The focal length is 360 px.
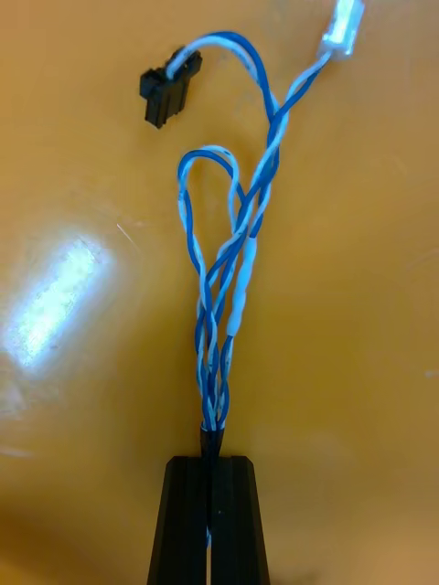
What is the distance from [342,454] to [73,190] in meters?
0.095

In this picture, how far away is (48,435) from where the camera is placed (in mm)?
100

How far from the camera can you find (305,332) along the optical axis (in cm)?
8.6

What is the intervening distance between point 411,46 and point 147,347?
3.28 inches

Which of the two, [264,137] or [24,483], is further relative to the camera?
[24,483]

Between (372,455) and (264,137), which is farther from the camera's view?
(372,455)

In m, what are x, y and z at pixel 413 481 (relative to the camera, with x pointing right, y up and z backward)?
(0.056, -0.052, -0.099)

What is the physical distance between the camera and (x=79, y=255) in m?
0.083

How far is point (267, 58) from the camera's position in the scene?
0.226ft

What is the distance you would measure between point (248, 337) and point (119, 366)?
0.034 metres

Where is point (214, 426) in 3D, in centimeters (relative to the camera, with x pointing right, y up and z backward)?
(0.1, -3.5, -9.5)

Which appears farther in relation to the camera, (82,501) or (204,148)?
(82,501)

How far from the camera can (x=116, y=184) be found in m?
0.078

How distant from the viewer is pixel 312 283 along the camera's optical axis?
8.2cm

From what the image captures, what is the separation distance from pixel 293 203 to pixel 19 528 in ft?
0.413

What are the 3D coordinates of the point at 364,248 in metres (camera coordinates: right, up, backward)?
(0.034, 0.010, -0.079)

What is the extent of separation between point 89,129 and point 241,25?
36mm

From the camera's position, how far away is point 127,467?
4.02 inches

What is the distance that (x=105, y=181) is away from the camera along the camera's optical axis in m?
0.078

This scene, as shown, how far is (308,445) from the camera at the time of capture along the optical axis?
96 mm

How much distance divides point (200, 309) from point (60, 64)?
58 millimetres
